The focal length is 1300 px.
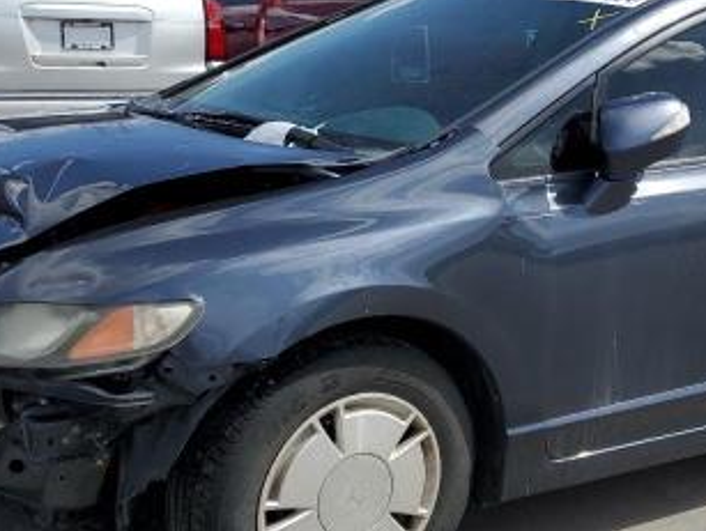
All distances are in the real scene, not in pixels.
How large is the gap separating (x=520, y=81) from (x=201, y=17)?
17.5 ft

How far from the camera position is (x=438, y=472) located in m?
3.23

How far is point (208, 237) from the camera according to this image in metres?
2.97

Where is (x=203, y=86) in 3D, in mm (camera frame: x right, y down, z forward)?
(-500, -606, 4489)

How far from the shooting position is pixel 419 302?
3.09 m

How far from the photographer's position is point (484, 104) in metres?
3.42

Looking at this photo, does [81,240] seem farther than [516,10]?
No

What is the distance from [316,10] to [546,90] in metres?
8.25

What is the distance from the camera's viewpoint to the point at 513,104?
3372 millimetres

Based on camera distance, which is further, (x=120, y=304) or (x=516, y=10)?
(x=516, y=10)

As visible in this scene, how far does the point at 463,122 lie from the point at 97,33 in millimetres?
5164

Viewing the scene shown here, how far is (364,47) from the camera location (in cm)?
415

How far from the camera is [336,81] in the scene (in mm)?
3977

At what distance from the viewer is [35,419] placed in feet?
9.46

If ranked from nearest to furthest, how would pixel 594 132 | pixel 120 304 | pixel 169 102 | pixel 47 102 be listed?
pixel 120 304 < pixel 594 132 < pixel 169 102 < pixel 47 102

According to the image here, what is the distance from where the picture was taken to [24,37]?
310 inches

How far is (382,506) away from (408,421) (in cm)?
21

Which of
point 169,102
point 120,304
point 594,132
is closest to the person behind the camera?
point 120,304

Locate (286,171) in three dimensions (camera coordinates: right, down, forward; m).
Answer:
(-0.16, -0.23, 3.17)

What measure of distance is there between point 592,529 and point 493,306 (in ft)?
3.23

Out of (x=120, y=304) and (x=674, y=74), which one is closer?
(x=120, y=304)

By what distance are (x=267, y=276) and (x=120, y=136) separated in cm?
94

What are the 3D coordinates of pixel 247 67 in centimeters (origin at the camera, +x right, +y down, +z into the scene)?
(-35, -67, 448)
